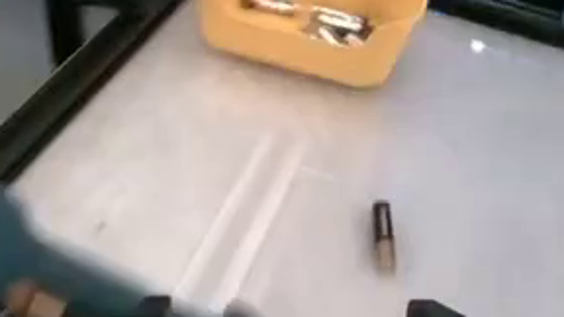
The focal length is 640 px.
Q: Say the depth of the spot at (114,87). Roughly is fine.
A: It's about 42 cm away.
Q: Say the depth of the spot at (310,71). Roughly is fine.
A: It's about 45 cm away.
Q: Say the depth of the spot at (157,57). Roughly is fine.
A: It's about 45 cm away.
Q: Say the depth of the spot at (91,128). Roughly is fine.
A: It's about 39 cm away.
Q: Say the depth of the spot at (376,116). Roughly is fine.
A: It's about 44 cm away.
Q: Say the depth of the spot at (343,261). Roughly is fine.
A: It's about 35 cm away.
